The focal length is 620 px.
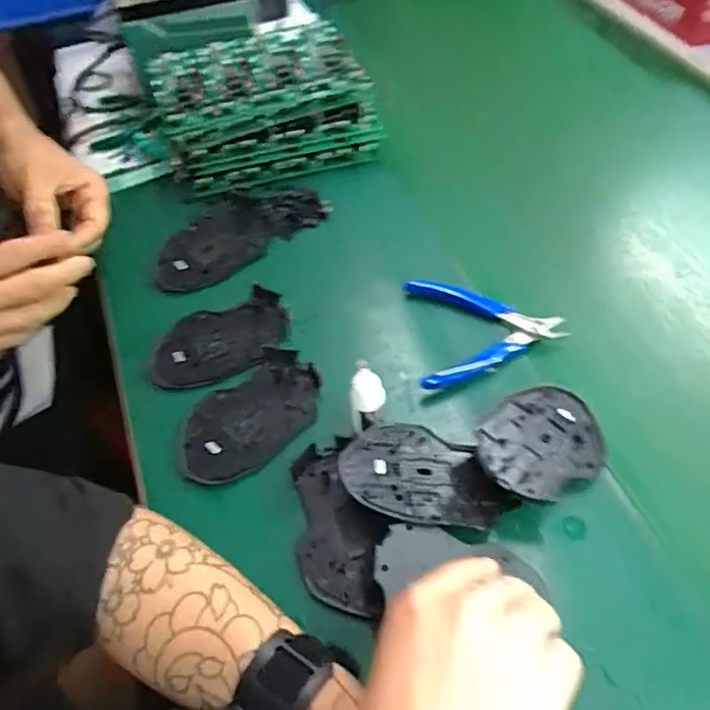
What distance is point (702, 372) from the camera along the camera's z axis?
475 mm

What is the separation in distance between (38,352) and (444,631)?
0.655m

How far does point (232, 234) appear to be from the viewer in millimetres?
573

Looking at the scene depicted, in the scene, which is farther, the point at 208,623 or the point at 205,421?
the point at 205,421

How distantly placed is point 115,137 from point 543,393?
0.539 m

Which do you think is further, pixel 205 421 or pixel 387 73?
pixel 387 73

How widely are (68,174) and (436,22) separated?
24.33 inches

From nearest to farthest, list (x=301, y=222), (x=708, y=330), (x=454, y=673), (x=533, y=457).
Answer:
(x=454, y=673)
(x=533, y=457)
(x=708, y=330)
(x=301, y=222)

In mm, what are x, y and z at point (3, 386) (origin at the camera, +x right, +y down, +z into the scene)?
(-415, 37, 733)

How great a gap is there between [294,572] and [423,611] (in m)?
0.145

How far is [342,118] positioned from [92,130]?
311 millimetres

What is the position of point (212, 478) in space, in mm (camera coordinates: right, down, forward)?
(-100, 87, 435)

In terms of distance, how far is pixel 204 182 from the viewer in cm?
62.7

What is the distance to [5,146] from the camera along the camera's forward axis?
0.505 metres

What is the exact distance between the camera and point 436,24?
2.971 ft

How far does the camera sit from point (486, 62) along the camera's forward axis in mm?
922

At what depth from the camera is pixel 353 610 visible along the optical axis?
1.217ft

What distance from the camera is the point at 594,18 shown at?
0.872 metres

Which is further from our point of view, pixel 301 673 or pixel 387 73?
pixel 387 73

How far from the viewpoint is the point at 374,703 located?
0.772 ft

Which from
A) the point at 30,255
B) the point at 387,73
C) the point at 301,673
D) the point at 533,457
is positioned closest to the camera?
the point at 301,673

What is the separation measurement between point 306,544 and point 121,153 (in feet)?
1.590

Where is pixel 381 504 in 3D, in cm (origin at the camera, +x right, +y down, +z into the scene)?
(1.6, 9.3, 38.6)
